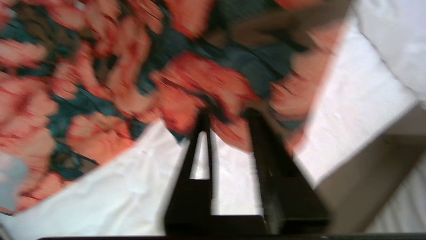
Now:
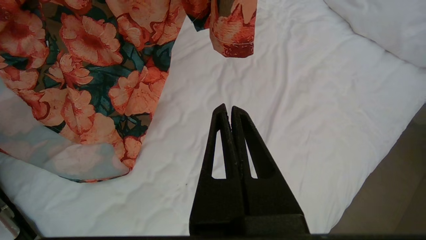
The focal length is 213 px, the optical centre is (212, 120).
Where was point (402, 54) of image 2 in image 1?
[396, 68]
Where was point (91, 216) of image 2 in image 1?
[28, 167]
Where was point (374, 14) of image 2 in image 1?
[387, 18]
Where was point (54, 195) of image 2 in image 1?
out of view
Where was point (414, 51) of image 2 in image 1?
[407, 68]
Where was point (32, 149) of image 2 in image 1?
out of view
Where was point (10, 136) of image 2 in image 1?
out of view
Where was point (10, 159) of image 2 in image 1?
out of view
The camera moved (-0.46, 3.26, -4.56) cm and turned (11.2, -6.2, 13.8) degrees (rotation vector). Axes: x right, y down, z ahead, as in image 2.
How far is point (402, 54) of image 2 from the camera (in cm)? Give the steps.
Match in image 1: (396, 68)
Lens distortion: too large to triangulate
Depth ≈ 71.2 cm
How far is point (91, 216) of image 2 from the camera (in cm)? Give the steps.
Match in image 1: (28, 167)
Lens distortion: small
With the camera's turn undone = (28, 167) rotated by (-11.2, 6.2, -13.8) degrees = (73, 248)
Disparity in y = 248 - 216 = 32 px
Pixels from centre = 248 - 120 = 128 px
Depth = (focal length * move down - pixels from centre * move ahead) / disparity = (213 * 3.26 - 128 * (-4.56)) / 32 = (694.38 - (-583.68)) / 32 = 1278.06 / 32 = 39.9 cm
